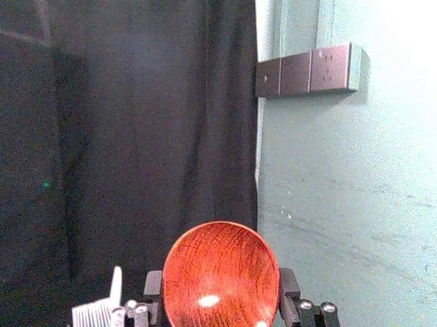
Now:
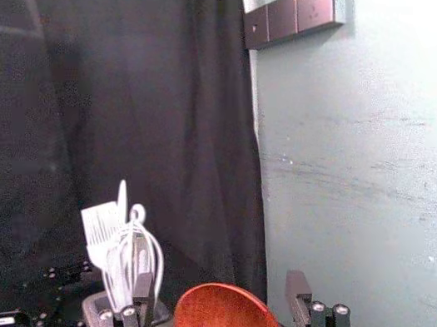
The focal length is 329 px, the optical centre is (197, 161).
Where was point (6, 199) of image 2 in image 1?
out of view
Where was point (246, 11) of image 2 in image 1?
[259, 60]
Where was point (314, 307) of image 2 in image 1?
on the gripper
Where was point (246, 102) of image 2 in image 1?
[250, 149]
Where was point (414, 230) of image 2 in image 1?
[410, 310]
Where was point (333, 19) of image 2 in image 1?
[346, 85]
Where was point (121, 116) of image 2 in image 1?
[123, 151]
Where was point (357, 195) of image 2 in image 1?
[354, 263]
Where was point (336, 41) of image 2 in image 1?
[347, 106]
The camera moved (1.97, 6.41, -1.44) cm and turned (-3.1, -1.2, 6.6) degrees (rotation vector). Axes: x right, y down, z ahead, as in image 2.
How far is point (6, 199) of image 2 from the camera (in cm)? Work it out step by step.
Match in image 1: out of view, so can't triangulate
Estimated depth ≈ 73.4 cm
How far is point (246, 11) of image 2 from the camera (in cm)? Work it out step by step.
Match in image 1: (259, 60)
Lens distortion: small
Without the rotation = (259, 60) rotated by (3.1, 1.2, -6.6) degrees = (254, 33)
Shift in y = 33 - 11 = 22 px
Pixels from centre = 33 - 161 = -128 px
Depth = (focal length * move down - pixels from centre * move ahead) / shift = (329 * 6.41 - (-128) * (-1.44)) / 22 = (2108.89 - 184.32) / 22 = 1924.57 / 22 = 87.5 cm
